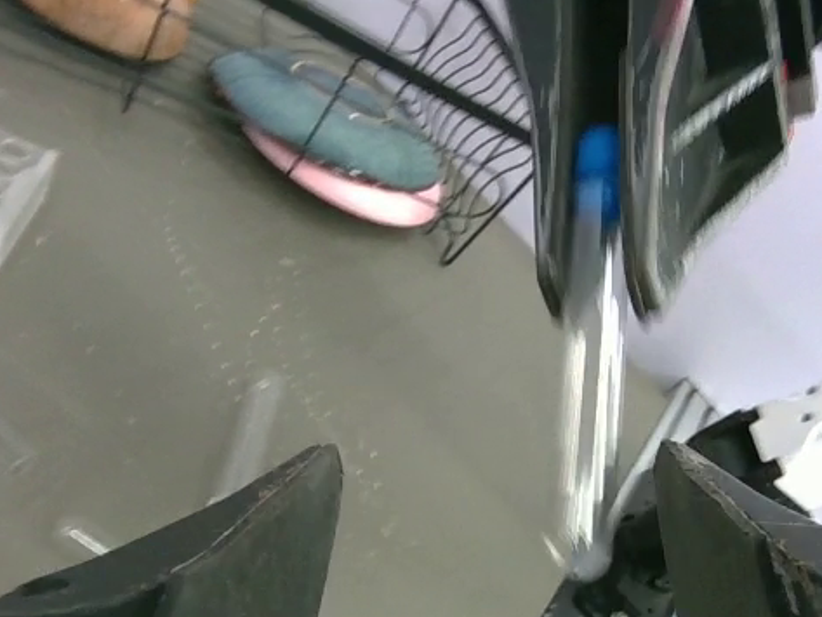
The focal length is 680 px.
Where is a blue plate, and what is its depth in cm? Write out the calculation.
Pixel: (275, 86)
Opposite edges: (228, 54), (438, 179)
Apparent size = sqrt((438 - 228)^2 + (179 - 54)^2) = 244 px
Physical size: about 19.7 cm
Depth = focal length * physical size / apparent size = 680 * 19.7 / 244 = 54.9 cm
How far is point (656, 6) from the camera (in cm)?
13.6
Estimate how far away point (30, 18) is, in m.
0.482
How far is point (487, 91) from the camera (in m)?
0.747
